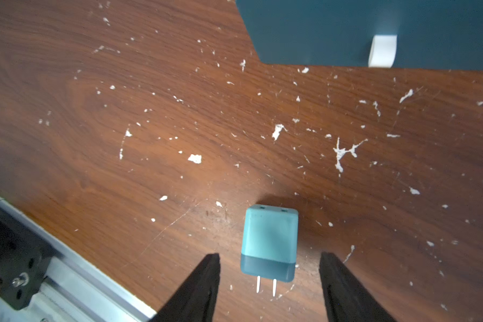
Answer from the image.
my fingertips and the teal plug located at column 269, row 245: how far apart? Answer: Around 1.4 inches, I'd say.
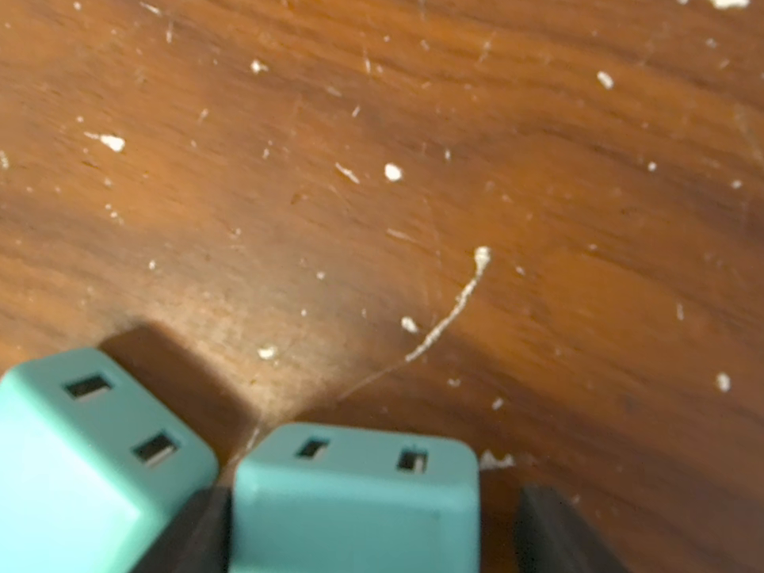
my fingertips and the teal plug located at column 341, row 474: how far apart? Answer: Around 0.7 inches, I'd say.
